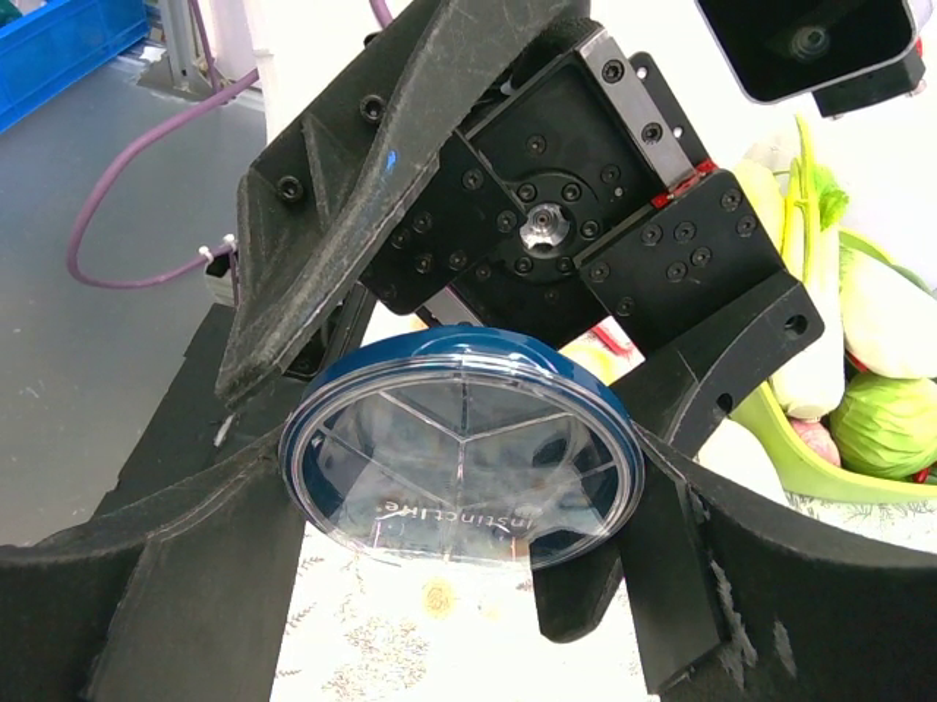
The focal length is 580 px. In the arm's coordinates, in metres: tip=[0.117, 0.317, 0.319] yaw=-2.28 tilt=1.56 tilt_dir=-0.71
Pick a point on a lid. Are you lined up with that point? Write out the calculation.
Lid: pixel (463, 445)
Going straight down, the gripper lands at: (360, 668)
Gap right in the picture ≈ -0.008 m, after correcting for the viewing angle (in raw pixels, the point is right of the landing spot)
Gap up in the picture ≈ -0.024 m, after correcting for the viewing angle (in raw pixels, the point is above the landing spot)
Picture right, in the arm's axes = (cos(yaw), sin(yaw)) = (cos(-2.28), sin(-2.28)) = (-0.651, -0.759)
Picture up, in the arm's axes = (-sin(yaw), cos(yaw)) = (0.759, -0.651)
Move = gap right × picture right + gap up × picture up = -0.008 × (-0.651, -0.759) + (-0.024) × (0.759, -0.651) = (-0.013, 0.022) m
New position = tip + move = (0.117, 0.317) + (-0.013, 0.022) = (0.104, 0.339) m
Length of the move = √((-0.013)² + 0.022²) = 0.026 m
Lined up (within 0.02 m)? 0.026 ≥ 0.02, so no
